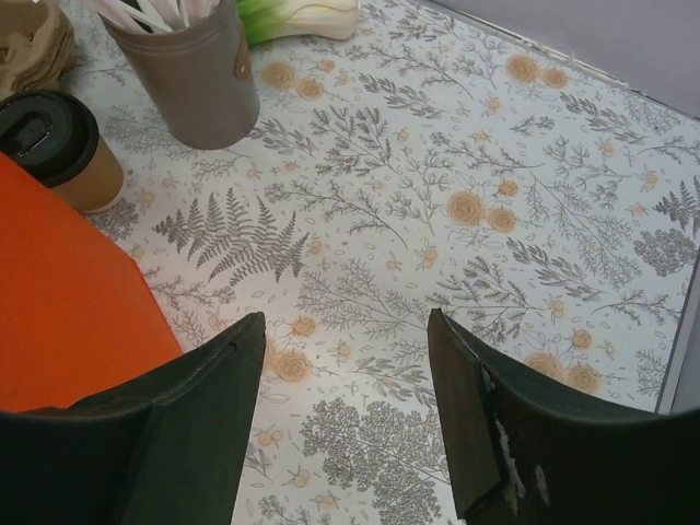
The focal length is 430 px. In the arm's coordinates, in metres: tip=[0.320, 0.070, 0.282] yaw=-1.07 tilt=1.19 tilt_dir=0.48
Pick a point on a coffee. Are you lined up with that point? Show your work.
Coffee: pixel (49, 133)
Where the gripper would land, going straight down: (335, 376)
Offset right in the picture ≈ -0.237 m
Offset up in the picture ≈ 0.181 m
Picture right, in the arm's axes = (cos(yaw), sin(yaw)) = (cos(-1.07), sin(-1.07)) = (0.480, -0.877)
Picture up, in the arm's axes = (-sin(yaw), cos(yaw)) = (0.877, 0.480)
Move = offset right × picture right + offset up × picture up = -0.237 × (0.480, -0.877) + 0.181 × (0.877, 0.480) = (0.045, 0.295) m
New position = tip + move = (0.320, 0.070) + (0.045, 0.295) = (0.365, 0.365) m
Length of the move = √(0.045² + 0.295²) = 0.298 m
Lined up (within 0.02 m)? 0.298 ≥ 0.02, so no
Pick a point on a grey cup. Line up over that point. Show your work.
Grey cup: pixel (193, 70)
Where the gripper would land, going straight down: (335, 376)
Offset right in the picture ≈ -0.124 m
Offset up in the picture ≈ 0.238 m
Picture right, in the arm's axes = (cos(yaw), sin(yaw)) = (cos(-1.07), sin(-1.07)) = (0.480, -0.877)
Picture up, in the arm's axes = (-sin(yaw), cos(yaw)) = (0.877, 0.480)
Move = offset right × picture right + offset up × picture up = -0.124 × (0.480, -0.877) + 0.238 × (0.877, 0.480) = (0.149, 0.223) m
New position = tip + move = (0.320, 0.070) + (0.149, 0.223) = (0.469, 0.293) m
Length of the move = √(0.149² + 0.223²) = 0.268 m
Lined up to begin with (within 0.02 m)? 0.268 ≥ 0.02, so no
